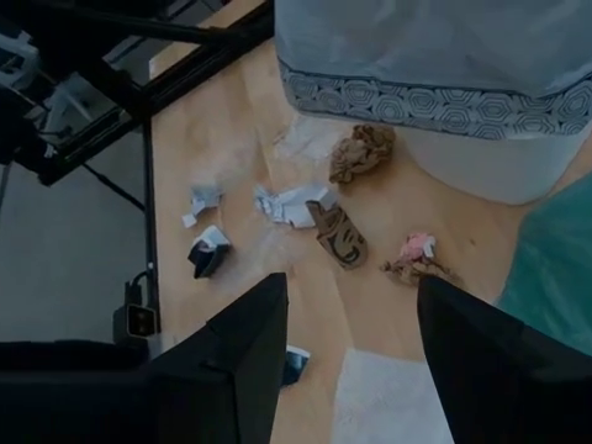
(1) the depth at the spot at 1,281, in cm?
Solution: Looks like 220.1 centimeters.
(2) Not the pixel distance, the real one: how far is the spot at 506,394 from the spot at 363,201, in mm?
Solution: Approximately 404 millimeters.
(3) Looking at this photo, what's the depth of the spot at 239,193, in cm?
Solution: The spot at 239,193 sits about 56.3 centimeters away.
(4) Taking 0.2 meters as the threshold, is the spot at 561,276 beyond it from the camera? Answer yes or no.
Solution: Yes.
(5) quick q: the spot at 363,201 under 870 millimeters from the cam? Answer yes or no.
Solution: Yes.
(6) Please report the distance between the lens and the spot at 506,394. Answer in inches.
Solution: Its depth is about 2.5 inches.
